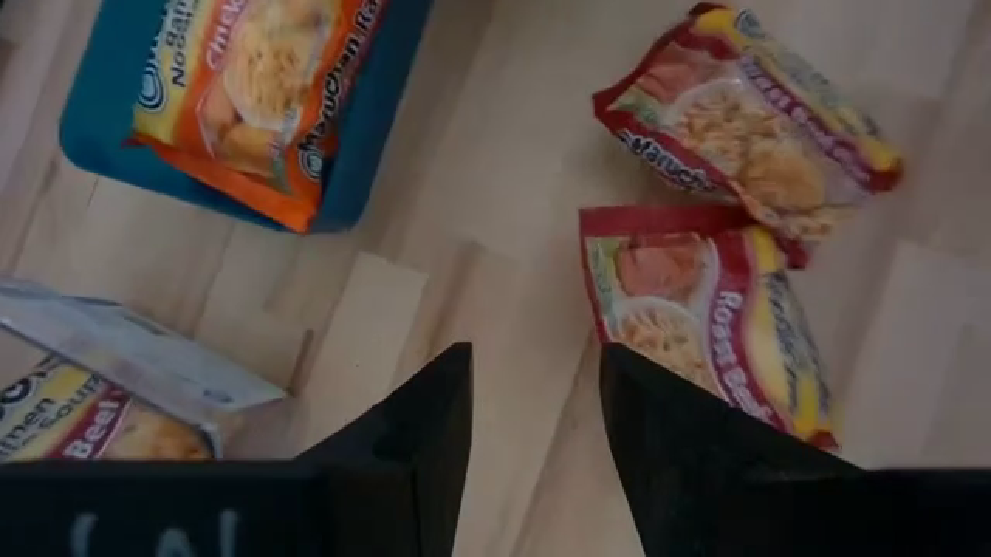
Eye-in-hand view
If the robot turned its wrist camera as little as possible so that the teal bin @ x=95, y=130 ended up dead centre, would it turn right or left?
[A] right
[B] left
B
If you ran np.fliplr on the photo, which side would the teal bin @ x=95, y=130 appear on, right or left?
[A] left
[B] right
B
